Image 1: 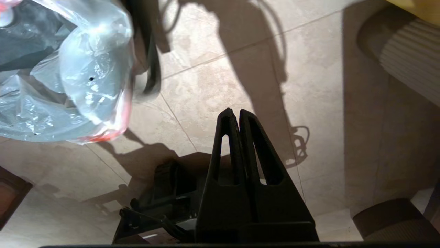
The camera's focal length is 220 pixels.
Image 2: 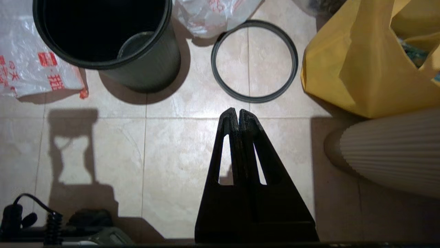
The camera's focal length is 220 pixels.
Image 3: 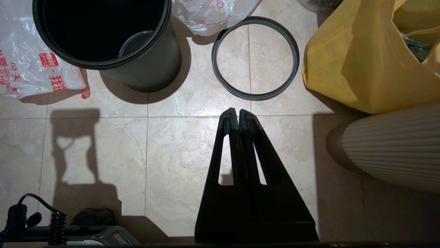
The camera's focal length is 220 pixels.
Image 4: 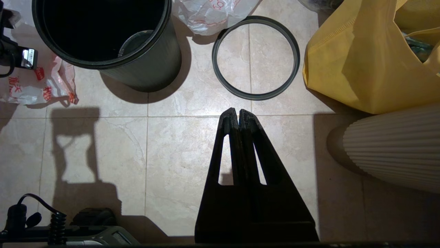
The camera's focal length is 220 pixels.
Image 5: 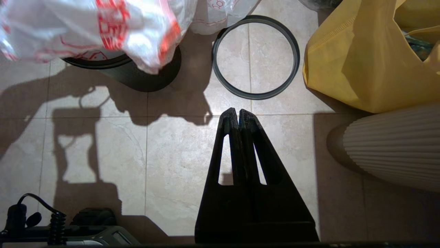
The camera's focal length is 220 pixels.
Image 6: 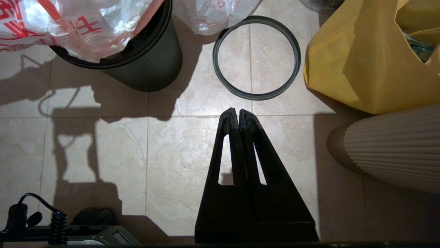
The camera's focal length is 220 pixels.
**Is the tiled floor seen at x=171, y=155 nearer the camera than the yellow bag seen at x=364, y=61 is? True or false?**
False.

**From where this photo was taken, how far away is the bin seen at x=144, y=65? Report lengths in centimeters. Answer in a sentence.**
The distance from the camera to the bin seen at x=144, y=65 is 44.5 centimeters.

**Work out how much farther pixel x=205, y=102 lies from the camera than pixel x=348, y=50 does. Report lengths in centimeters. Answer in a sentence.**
How much farther pixel x=205, y=102 is than pixel x=348, y=50 from the camera: 16.7 centimeters.

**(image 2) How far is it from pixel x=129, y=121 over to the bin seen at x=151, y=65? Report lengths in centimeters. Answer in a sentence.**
distance from pixel x=129, y=121 to the bin seen at x=151, y=65 is roughly 24.9 centimeters

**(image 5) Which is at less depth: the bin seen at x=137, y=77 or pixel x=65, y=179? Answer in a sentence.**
Weighing the bin seen at x=137, y=77 against pixel x=65, y=179 for camera distance, the nearer is the bin seen at x=137, y=77.

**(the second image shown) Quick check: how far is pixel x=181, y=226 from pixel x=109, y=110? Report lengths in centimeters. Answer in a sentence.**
A straight line from pixel x=181, y=226 to pixel x=109, y=110 would be 39.3 centimeters long.

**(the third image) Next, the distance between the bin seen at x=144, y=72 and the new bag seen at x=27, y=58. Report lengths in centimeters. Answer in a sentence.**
distance from the bin seen at x=144, y=72 to the new bag seen at x=27, y=58 is roughly 33.9 centimeters

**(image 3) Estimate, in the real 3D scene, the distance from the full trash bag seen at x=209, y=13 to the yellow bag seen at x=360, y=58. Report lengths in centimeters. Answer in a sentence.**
The segment joining the full trash bag seen at x=209, y=13 and the yellow bag seen at x=360, y=58 has a length of 37.9 centimeters.

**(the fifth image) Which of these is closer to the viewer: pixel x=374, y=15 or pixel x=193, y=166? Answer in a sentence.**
Of the two, pixel x=374, y=15 and pixel x=193, y=166, the one nearest the camera is pixel x=374, y=15.

